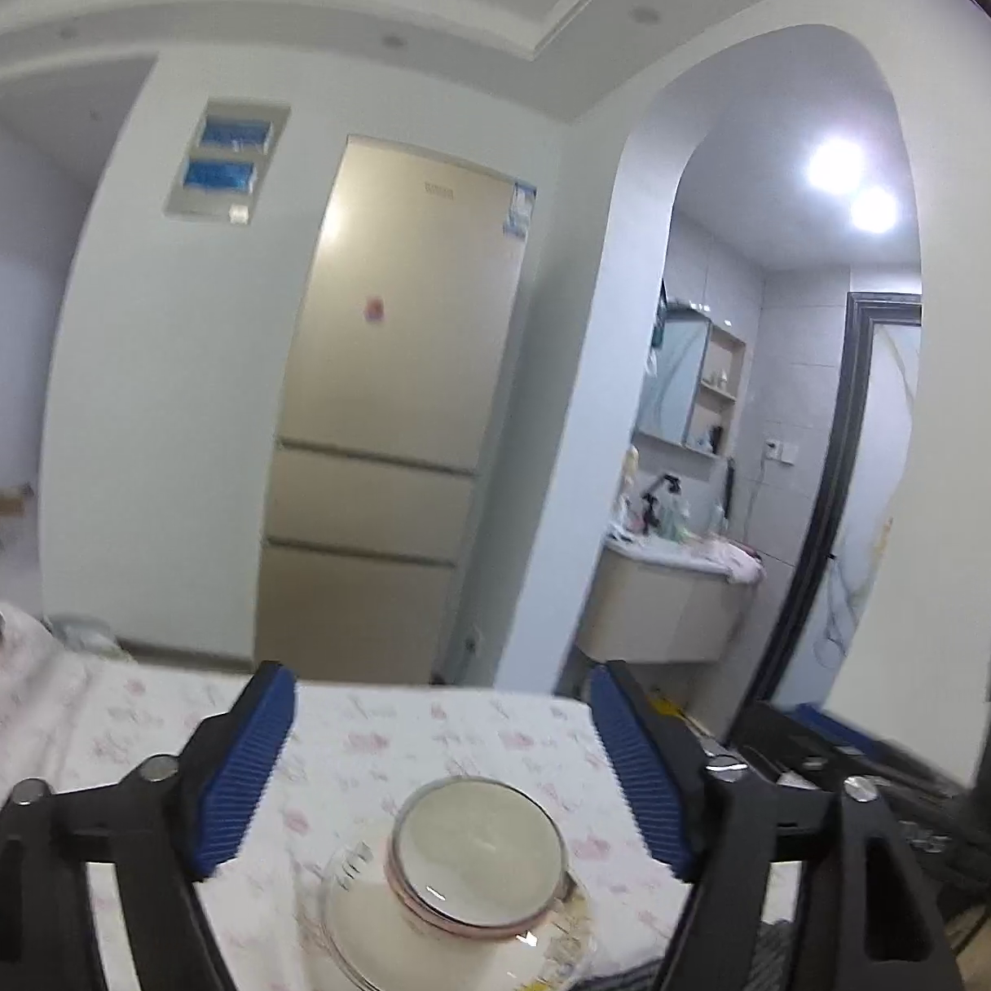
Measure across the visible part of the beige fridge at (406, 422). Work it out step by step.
Physical span: about 51.4 cm
Endpoints: (282, 397), (484, 438)
Apparent span = sqrt((484 - 282)^2 + (438 - 397)^2) = 206 px
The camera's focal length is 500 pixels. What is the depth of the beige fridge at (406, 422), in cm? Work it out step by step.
Distance = focal length * physical span / apparent span = 500 * 51.4 / 206 = 124.8 cm
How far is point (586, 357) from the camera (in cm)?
135.9
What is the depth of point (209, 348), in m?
1.461
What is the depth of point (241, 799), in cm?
8.3
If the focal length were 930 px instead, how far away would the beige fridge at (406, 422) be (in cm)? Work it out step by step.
Distance = focal length * physical span / apparent span = 930 * 51.4 / 206 = 232.0 cm
